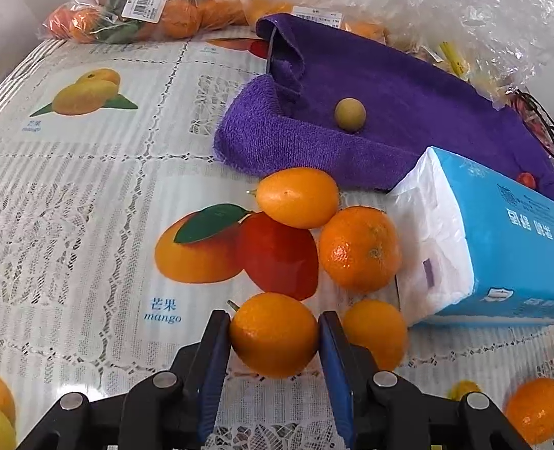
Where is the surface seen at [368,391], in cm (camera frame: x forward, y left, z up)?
(7.0, -2.3, -4.2)

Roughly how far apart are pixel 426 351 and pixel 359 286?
0.06 m

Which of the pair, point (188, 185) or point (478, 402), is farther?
point (188, 185)

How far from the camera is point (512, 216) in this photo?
133mm

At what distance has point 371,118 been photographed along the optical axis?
0.25 metres

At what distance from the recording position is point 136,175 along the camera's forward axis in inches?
6.57

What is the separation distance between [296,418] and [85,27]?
1.182 feet

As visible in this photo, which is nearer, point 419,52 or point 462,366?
point 462,366

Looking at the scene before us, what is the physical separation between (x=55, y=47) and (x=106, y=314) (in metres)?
0.31

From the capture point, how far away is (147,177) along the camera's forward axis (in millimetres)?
168

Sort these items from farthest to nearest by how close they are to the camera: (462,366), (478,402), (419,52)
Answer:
(419,52)
(462,366)
(478,402)

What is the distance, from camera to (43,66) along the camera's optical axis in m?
0.21

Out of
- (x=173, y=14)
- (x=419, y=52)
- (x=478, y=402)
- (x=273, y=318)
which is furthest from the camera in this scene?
(x=419, y=52)

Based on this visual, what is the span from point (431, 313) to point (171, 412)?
0.393ft

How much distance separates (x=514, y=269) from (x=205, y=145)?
0.18m

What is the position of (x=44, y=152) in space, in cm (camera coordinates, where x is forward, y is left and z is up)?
(16.0, 15.0, 4.9)

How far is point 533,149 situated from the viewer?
279mm

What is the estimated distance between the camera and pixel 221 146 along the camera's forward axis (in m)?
0.18

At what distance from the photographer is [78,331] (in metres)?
0.11

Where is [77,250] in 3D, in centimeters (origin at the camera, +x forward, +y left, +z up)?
(13.3, 9.8, -1.2)

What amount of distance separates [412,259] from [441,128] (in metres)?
0.20

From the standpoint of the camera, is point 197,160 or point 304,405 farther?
point 197,160

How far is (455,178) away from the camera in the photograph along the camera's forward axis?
13.9cm
